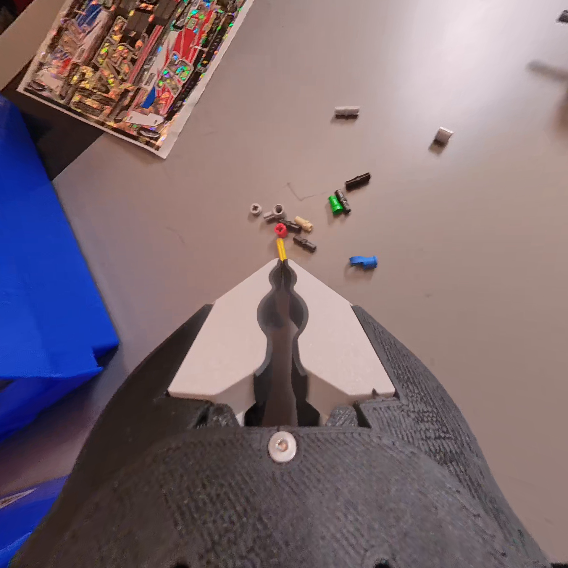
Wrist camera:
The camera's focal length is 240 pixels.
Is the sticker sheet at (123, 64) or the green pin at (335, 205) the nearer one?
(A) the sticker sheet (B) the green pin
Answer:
(B)
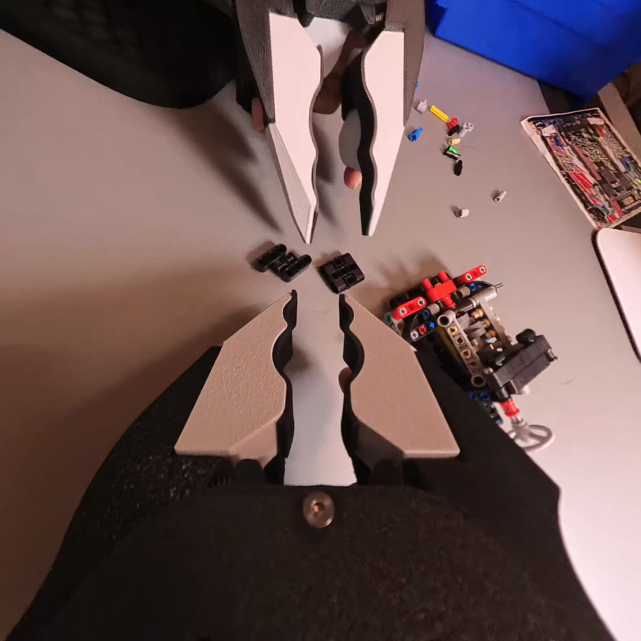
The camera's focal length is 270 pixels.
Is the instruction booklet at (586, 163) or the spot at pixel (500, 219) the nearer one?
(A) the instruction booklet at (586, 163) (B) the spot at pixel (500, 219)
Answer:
(B)
